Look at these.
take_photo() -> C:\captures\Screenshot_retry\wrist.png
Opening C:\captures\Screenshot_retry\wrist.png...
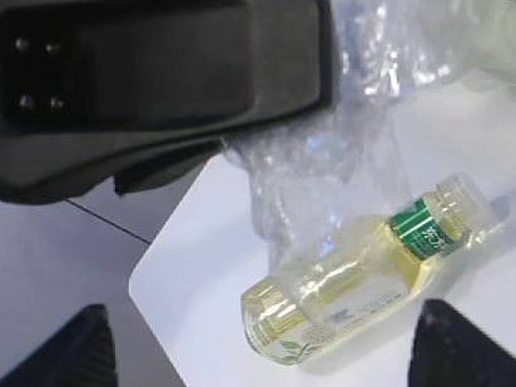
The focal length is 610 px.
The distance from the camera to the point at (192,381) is 0.607 metres.
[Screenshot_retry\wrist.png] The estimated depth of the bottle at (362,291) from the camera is 0.448 metres.
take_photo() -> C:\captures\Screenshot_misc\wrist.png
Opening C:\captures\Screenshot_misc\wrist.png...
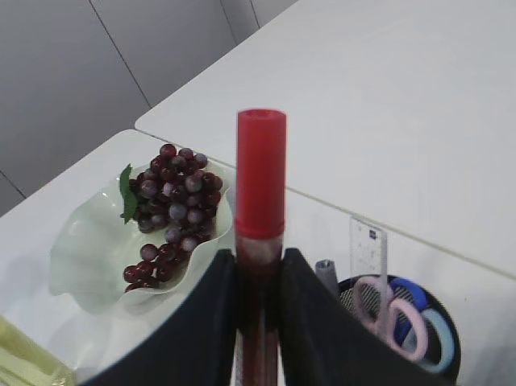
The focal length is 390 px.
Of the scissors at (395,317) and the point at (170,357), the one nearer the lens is the point at (170,357).
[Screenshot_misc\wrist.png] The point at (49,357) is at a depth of 0.362 metres.
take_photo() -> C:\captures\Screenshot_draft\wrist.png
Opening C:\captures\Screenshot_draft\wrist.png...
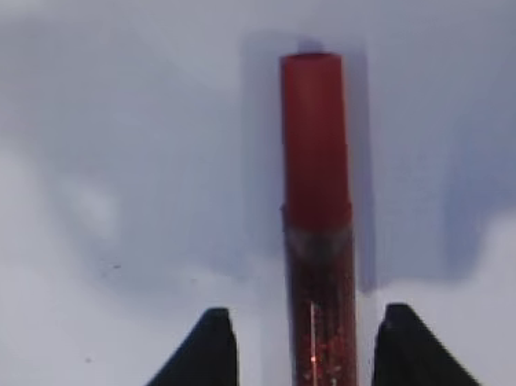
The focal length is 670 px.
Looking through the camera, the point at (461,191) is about 0.134 metres away.
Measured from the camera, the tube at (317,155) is 0.127 metres away.
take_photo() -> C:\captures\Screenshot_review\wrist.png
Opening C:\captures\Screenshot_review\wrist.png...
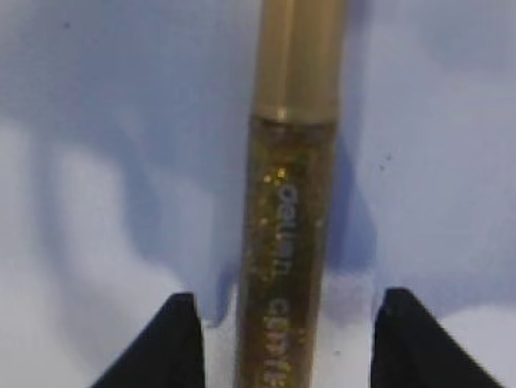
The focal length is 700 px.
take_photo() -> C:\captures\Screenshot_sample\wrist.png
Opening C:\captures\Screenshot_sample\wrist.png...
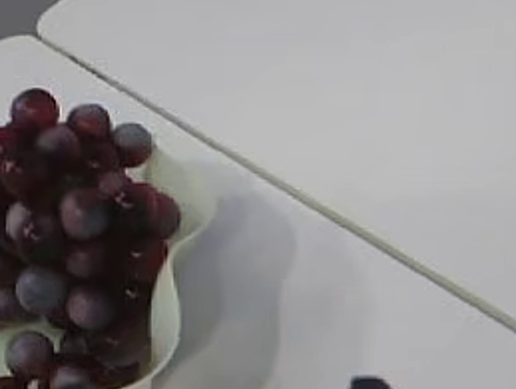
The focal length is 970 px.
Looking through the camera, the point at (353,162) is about 0.462 metres away.
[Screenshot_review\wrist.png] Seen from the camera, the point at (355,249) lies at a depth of 0.127 metres.
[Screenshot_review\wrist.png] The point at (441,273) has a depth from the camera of 0.126 metres.
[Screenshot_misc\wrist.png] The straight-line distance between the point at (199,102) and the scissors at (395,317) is 0.614 metres.
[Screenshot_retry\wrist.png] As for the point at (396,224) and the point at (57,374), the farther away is the point at (396,224).
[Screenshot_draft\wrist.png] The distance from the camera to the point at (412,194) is 0.136 metres.
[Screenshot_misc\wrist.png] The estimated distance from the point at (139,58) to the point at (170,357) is 1.234 metres.
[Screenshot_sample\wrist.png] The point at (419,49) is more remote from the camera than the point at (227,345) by 0.119 metres.
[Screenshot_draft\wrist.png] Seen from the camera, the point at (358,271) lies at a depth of 0.145 metres.
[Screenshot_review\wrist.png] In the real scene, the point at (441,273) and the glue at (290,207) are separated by 0.033 metres, point to point.
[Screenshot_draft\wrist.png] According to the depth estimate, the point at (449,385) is 0.088 metres from the camera.
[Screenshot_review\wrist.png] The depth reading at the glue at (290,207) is 0.113 metres.
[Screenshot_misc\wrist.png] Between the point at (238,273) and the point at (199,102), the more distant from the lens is the point at (199,102).
